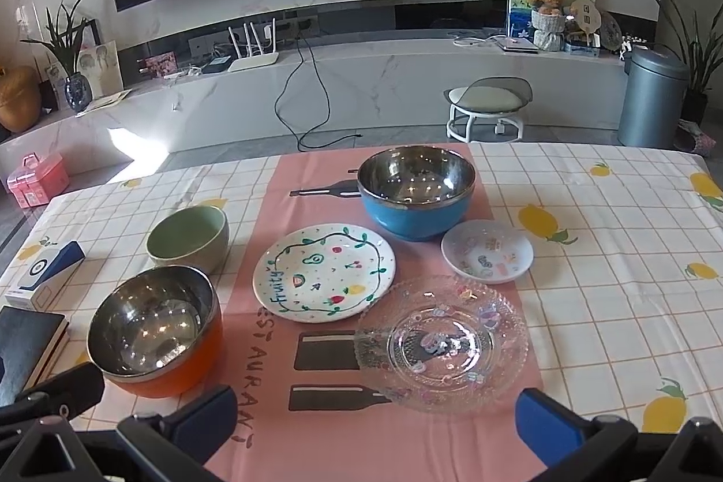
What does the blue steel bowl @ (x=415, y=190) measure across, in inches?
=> about 4.8 in
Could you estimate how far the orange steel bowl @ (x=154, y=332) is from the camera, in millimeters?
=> about 356 mm
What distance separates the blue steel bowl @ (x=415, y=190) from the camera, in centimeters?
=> about 47.6 cm
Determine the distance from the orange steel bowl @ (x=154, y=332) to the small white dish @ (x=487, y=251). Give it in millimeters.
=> about 343 mm
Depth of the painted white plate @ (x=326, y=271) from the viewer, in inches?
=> about 17.4 in
